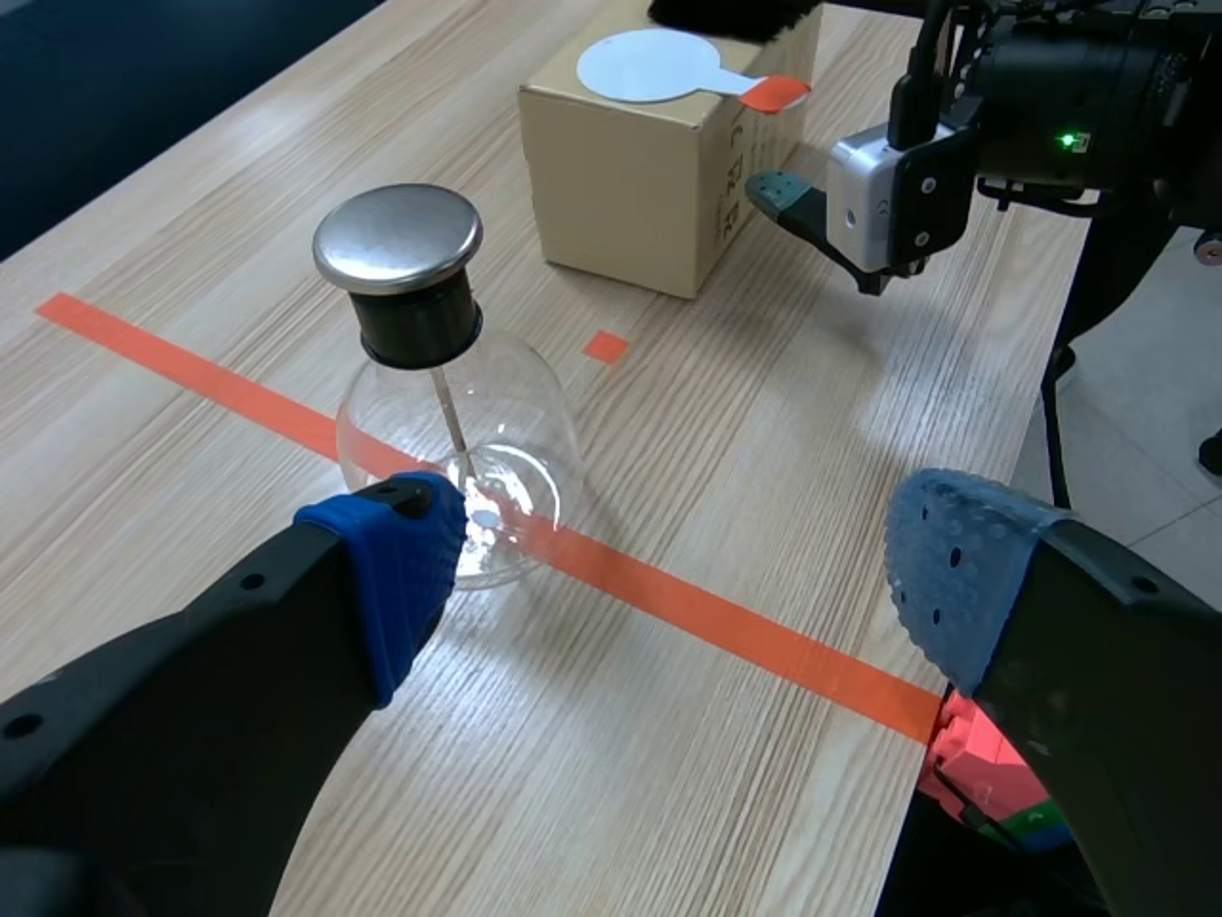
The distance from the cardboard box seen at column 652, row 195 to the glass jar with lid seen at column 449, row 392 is 17.5 cm.
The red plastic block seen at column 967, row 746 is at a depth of 24.5 cm.
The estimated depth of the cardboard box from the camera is 36.9 cm.
